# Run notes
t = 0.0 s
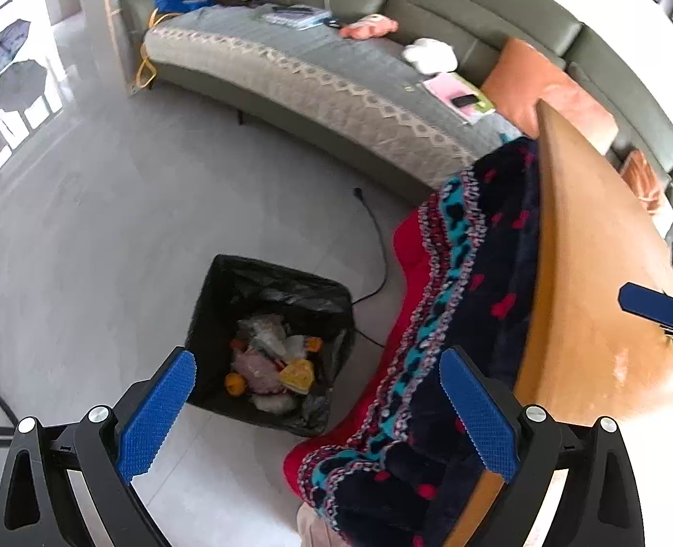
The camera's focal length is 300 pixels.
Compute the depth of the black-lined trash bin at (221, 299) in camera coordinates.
~69.1 cm
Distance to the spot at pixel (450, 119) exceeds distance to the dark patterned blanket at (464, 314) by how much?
~28.4 cm
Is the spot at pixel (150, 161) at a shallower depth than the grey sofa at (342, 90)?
no
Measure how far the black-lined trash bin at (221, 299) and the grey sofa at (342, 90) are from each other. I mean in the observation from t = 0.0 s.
~63.0 cm
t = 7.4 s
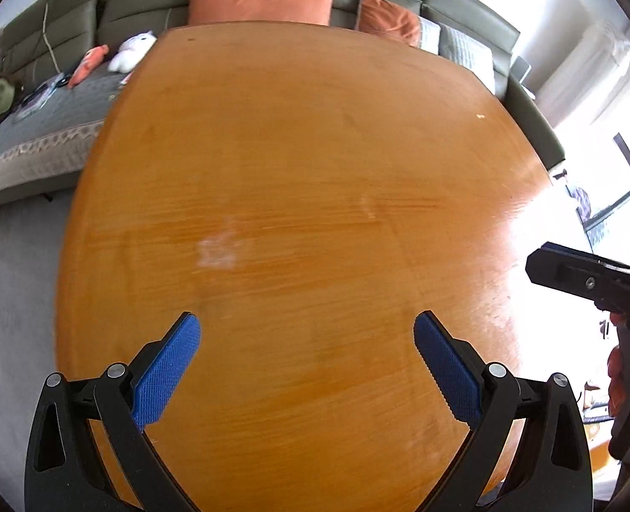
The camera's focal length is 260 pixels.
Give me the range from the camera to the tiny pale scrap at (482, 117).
~37.0 cm
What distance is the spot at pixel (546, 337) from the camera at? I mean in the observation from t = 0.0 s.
~19.9 cm
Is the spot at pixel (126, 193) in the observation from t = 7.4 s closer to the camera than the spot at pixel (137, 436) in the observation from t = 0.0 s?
no
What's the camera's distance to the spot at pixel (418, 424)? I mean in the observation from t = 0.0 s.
~36.2 cm
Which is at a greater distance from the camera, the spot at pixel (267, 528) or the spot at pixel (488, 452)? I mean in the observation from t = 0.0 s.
the spot at pixel (267, 528)
